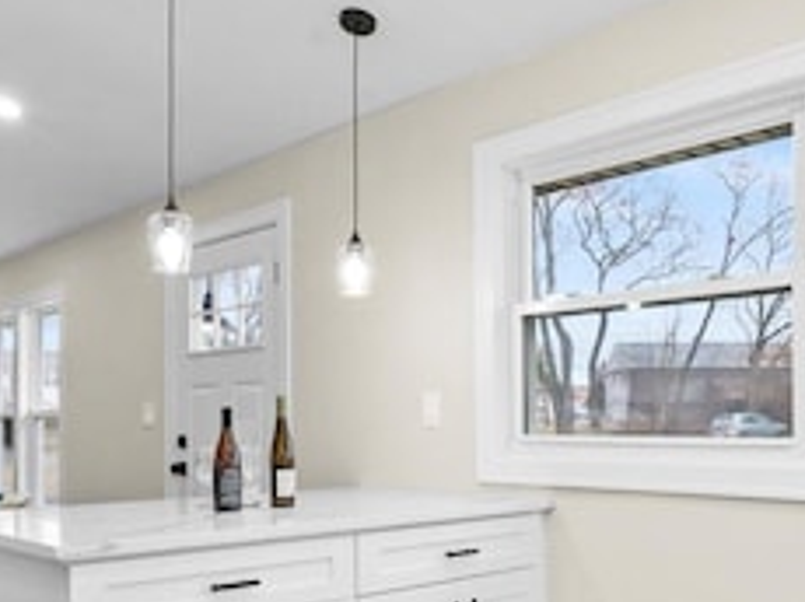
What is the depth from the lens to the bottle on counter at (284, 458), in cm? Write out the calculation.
Edge pixels: (282, 396), (281, 507)
Physical size across the view ≈ 34.4 cm
Size in pixels = √((282 − 281)² + (507 − 396)²) = 111 px
Focal length ≈ 960 px
Depth = focal length × physical size ÷ size in pixels = 960 × 34.4 ÷ 111 = 297.5 cm
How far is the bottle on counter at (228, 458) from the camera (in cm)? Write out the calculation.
Edge pixels: (227, 406), (226, 512)
Physical size across the view ≈ 30.3 cm
Size in pixels = √((227 − 226)² + (512 − 406)²) = 106 px
Depth = focal length × physical size ÷ size in pixels = 960 × 30.3 ÷ 106 = 274.4 cm
